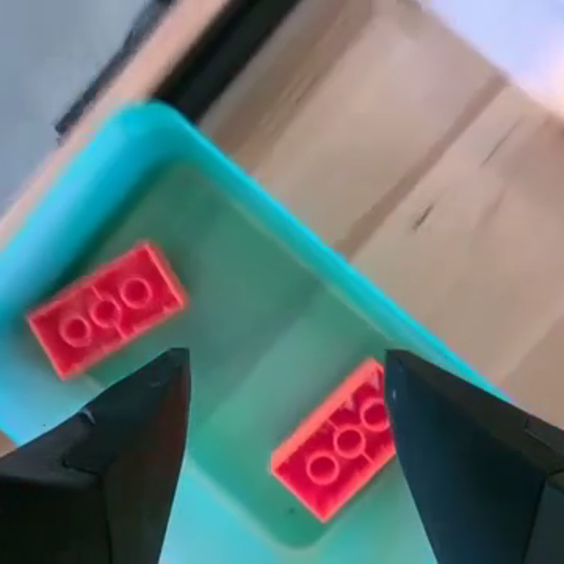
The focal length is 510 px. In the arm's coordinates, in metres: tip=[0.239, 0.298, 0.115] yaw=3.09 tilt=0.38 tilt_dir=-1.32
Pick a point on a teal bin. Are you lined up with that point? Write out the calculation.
Teal bin: pixel (285, 320)
Going straight down, the gripper lands at: (304, 331)
Gap right in the picture ≈ -0.008 m
Gap up in the picture ≈ 0.006 m
Picture right, in the arm's axes = (cos(yaw), sin(yaw)) = (cos(3.09), sin(3.09)) = (-0.999, 0.052)
Picture up, in the arm's axes = (-sin(yaw), cos(yaw)) = (-0.052, -0.999)
Move = gap right * picture right + gap up * picture up = -0.008 * (-0.999, 0.052) + 0.006 * (-0.052, -0.999) = (0.008, -0.006) m
New position = tip + move = (0.239, 0.298) + (0.008, -0.006) = (0.247, 0.292) m
Distance to move = sqrt(0.008^2 + (-0.006)^2) = 0.010 m
Lined up (within 0.02 m)? 0.010 < 0.02, so yes
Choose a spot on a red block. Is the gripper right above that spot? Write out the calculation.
Red block: pixel (129, 296)
Going straight down, the gripper lands at: (304, 331)
Gap right in the picture ≈ -0.076 m
Gap up in the picture ≈ 0.016 m
Picture right, in the arm's axes = (cos(yaw), sin(yaw)) = (cos(3.09), sin(3.09)) = (-0.999, 0.052)
Picture up, in the arm's axes = (-sin(yaw), cos(yaw)) = (-0.052, -0.999)
Move = gap right * picture right + gap up * picture up = -0.076 * (-0.999, 0.052) + 0.016 * (-0.052, -0.999) = (0.075, -0.020) m
New position = tip + move = (0.239, 0.298) + (0.075, -0.020) = (0.314, 0.278) m
Distance to move = sqrt(0.075^2 + (-0.020)^2) = 0.078 m
Lined up (within 0.02 m)? 0.078 >= 0.02, so no
